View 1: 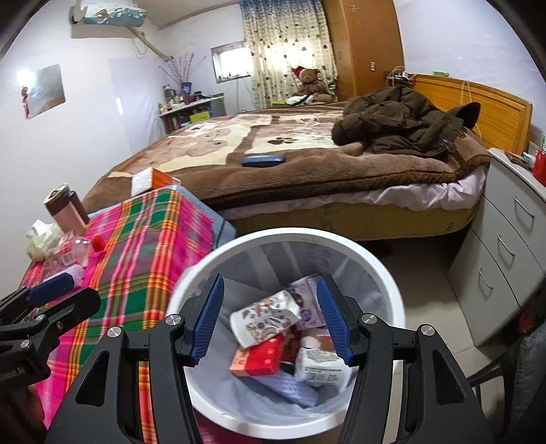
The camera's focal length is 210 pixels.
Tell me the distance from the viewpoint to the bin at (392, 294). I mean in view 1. 17.2 cm
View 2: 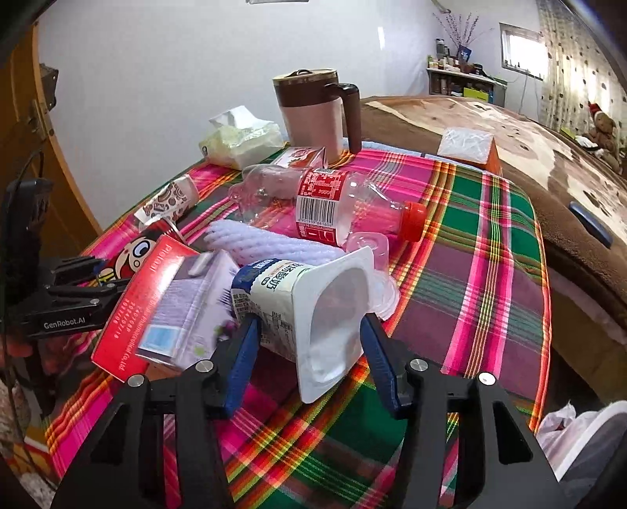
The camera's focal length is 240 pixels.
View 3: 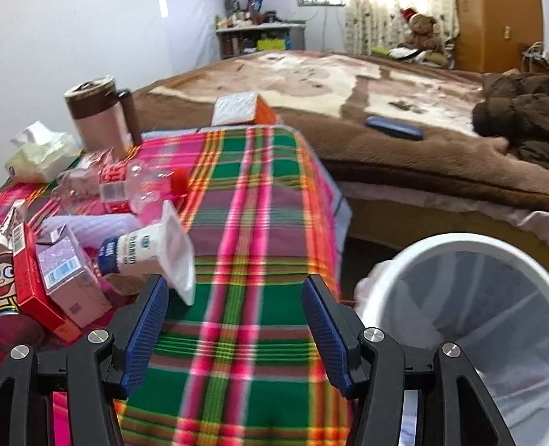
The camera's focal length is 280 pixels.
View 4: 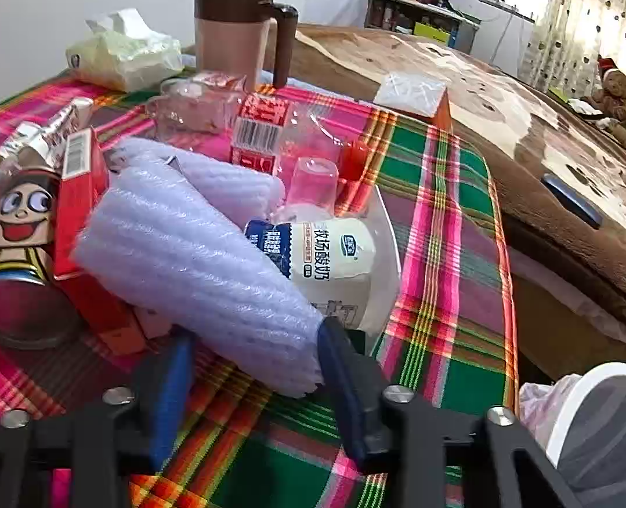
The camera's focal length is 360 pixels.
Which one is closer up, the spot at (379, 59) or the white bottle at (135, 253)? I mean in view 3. The white bottle at (135, 253)
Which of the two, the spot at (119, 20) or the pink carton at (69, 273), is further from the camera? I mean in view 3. The spot at (119, 20)
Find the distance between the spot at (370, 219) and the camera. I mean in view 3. 56.8 cm
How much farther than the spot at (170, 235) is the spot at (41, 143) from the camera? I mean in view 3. 16.1 cm
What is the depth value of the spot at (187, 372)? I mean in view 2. 7.0 cm
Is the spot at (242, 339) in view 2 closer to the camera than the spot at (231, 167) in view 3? Yes
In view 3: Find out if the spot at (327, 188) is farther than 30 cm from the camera Yes
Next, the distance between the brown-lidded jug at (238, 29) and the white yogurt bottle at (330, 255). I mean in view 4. 28.7 cm
